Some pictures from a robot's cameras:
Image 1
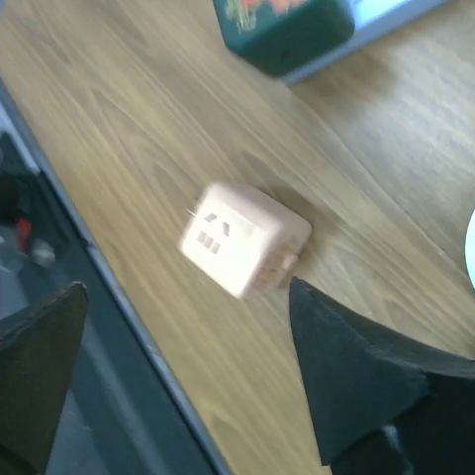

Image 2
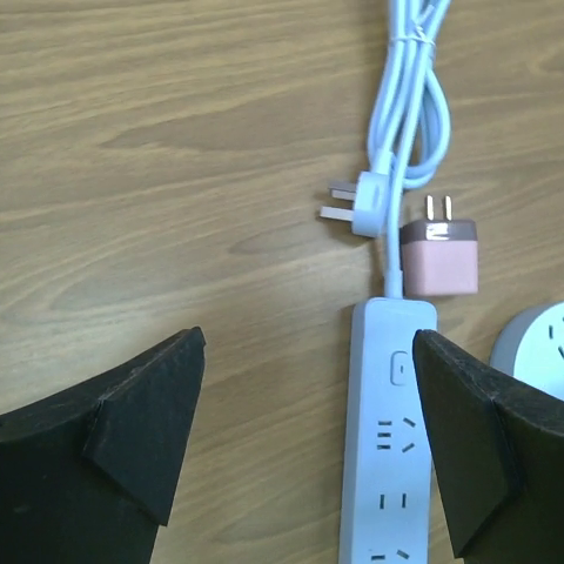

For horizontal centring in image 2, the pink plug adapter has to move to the left.
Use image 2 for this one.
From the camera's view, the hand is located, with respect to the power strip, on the left.
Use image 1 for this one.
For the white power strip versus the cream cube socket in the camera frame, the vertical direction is up.
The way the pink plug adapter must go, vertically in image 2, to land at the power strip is down.
